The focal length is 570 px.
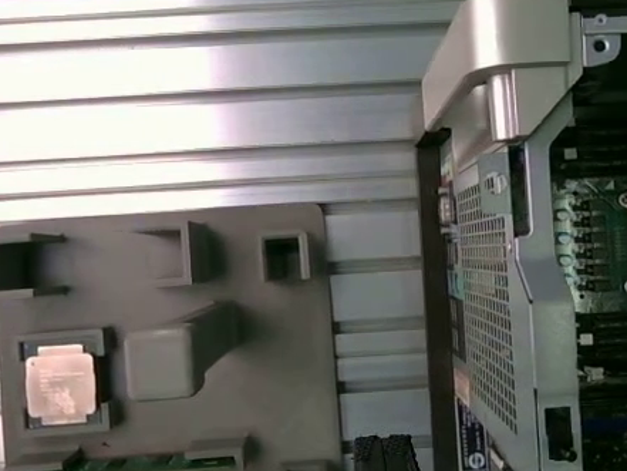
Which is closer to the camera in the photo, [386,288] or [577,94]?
[577,94]

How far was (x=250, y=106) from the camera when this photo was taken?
38.2 cm

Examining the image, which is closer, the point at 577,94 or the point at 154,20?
the point at 577,94

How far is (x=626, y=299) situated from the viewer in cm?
34.7

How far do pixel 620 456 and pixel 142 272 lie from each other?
30.6 centimetres

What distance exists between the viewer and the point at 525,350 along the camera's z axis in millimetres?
211

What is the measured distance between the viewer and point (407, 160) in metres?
0.376

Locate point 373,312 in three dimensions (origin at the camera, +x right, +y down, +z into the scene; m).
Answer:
(0.040, 0.051, 0.374)

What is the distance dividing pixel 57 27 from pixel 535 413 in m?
0.377

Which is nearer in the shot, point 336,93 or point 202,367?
point 202,367

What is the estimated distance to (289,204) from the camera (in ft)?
1.229

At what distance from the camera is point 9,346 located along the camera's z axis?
378mm

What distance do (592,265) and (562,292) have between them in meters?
0.167

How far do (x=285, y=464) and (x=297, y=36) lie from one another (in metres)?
0.283

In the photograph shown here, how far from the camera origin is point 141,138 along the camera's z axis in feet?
1.262

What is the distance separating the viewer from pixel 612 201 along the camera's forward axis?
349 mm

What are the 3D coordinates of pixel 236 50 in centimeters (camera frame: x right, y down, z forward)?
(-5.1, -12.4, 38.3)
